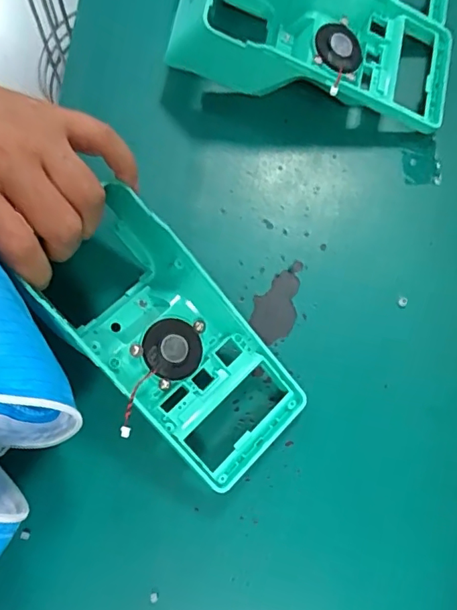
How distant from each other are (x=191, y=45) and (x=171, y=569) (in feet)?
1.047

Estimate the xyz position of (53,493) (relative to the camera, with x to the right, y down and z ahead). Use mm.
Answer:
(-102, 115, 285)

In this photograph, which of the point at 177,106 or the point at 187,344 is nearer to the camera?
the point at 187,344

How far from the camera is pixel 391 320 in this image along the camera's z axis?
1.082 ft

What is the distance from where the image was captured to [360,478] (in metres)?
0.296

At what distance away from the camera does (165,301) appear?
307 millimetres

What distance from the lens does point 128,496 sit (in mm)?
286

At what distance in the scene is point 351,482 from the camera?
29.5cm

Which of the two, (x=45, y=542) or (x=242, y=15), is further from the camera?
(x=242, y=15)

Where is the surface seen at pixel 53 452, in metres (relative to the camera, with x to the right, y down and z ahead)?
(-0.102, 0.090, 0.288)

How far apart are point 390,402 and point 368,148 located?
177 mm

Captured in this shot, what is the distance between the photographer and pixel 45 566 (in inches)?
10.76

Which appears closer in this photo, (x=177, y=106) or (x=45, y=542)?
(x=45, y=542)

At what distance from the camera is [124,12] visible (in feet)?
1.731

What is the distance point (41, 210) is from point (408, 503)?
26.0 cm

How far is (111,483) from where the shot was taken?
28.7 centimetres

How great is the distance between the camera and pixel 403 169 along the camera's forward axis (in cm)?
36.6

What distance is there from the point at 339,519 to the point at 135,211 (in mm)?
216

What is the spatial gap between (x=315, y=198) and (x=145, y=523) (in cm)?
23.6

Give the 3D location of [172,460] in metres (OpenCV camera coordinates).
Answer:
(-0.033, 0.095, 0.288)

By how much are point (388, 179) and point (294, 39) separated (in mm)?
121
